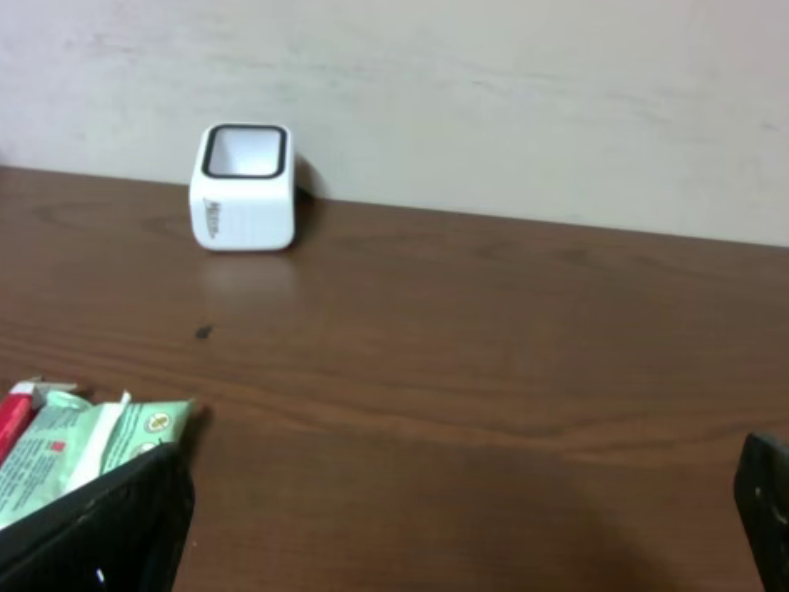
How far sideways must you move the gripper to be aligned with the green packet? Left 19 cm
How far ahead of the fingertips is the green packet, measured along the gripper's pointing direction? 14 cm
